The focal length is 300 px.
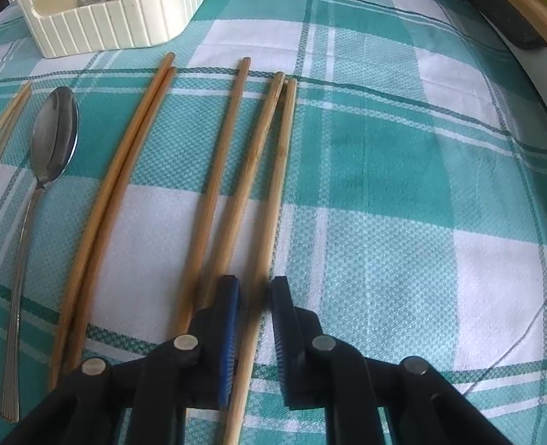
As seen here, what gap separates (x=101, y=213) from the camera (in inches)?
5.28

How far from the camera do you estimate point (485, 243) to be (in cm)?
14.2

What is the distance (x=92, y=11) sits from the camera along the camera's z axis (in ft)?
0.521

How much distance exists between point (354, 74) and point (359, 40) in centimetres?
5.1

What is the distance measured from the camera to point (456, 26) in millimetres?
258

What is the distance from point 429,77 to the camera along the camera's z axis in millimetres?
200

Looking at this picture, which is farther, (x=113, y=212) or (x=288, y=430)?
(x=113, y=212)

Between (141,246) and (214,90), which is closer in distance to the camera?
(141,246)

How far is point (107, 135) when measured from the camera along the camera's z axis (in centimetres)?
15.9

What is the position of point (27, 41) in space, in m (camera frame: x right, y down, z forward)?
(-0.289, -0.211, 0.216)

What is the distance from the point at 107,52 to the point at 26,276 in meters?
0.192

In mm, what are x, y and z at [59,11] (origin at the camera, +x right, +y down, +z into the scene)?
(-172, -171, 152)

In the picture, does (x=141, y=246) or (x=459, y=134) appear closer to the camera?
(x=141, y=246)

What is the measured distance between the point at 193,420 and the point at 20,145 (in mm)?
209

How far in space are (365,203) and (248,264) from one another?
67 millimetres

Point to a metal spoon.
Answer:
(55, 133)

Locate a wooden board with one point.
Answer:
(546,28)

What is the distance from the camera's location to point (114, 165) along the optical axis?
5.71 inches

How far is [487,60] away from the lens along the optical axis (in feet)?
0.762
